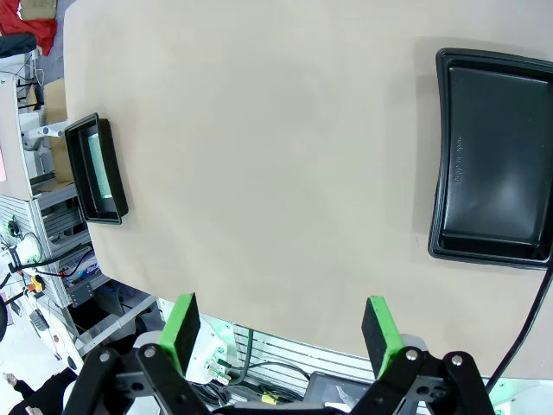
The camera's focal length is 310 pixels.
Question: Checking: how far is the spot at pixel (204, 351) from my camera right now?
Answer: about 66.6cm

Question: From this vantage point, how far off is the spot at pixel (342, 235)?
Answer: about 33.7cm

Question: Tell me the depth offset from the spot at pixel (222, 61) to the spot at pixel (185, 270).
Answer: about 14.8cm

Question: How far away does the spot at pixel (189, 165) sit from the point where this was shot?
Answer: about 39.9cm

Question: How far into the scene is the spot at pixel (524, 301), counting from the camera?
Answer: about 26.0cm

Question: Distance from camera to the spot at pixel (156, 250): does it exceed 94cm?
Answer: nope

